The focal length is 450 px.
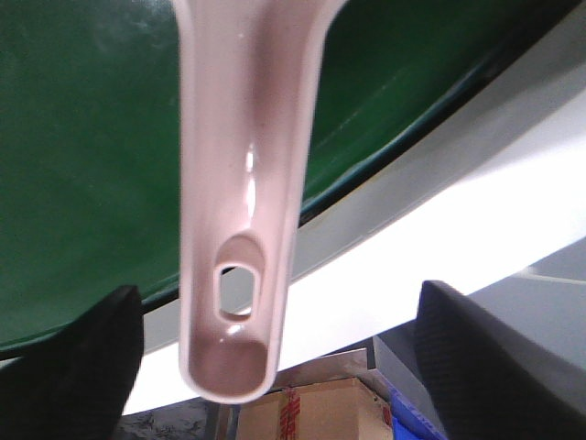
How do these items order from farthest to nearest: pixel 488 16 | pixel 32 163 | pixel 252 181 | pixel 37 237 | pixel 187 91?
pixel 37 237
pixel 32 163
pixel 488 16
pixel 252 181
pixel 187 91

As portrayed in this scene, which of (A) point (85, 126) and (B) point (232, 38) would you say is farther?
(A) point (85, 126)

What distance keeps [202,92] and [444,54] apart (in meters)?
0.105

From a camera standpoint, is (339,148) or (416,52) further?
(339,148)

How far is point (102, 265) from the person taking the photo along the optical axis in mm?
282

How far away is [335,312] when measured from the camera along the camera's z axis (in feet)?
0.712

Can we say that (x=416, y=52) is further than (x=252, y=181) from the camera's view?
Yes

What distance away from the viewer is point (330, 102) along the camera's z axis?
0.188m

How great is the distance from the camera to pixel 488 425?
0.086 meters

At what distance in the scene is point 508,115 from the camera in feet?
0.488

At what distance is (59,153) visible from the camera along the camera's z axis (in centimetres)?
21.8

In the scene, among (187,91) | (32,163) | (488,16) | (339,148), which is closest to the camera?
(187,91)

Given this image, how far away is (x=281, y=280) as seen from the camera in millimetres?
126

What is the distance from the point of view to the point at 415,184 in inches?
6.74

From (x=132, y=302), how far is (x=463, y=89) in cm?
14.2

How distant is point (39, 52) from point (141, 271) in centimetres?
14.5

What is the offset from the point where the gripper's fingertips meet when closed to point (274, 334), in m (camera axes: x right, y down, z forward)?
(-0.002, 0.009, 0.013)

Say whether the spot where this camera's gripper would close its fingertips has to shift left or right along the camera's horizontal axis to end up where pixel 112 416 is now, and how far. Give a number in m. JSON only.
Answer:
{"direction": "left", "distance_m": 0.037}

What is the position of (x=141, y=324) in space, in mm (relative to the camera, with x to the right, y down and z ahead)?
(-35, 31, 116)

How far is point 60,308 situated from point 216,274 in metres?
0.238

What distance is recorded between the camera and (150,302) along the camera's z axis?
11.58 inches

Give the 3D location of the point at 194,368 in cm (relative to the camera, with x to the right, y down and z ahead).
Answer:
(-2.7, 5.2, 14.3)

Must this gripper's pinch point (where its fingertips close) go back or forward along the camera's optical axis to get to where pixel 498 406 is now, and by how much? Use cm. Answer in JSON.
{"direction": "back", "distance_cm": 3.8}

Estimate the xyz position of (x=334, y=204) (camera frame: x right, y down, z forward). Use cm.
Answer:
(2.5, 0.1, 21.1)

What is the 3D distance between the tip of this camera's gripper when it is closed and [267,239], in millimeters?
22

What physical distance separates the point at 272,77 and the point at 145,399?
27.6cm

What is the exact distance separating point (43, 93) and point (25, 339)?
0.827 ft
